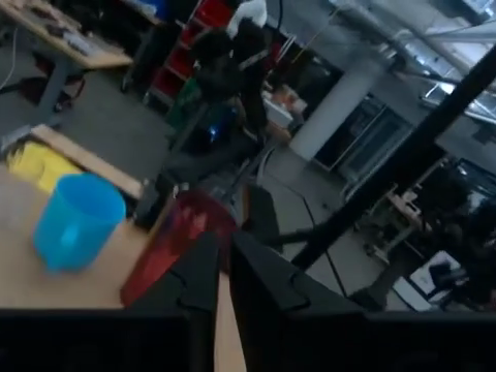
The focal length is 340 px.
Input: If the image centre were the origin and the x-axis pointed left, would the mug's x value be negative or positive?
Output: Positive.
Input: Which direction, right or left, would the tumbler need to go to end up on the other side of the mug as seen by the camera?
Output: Left.
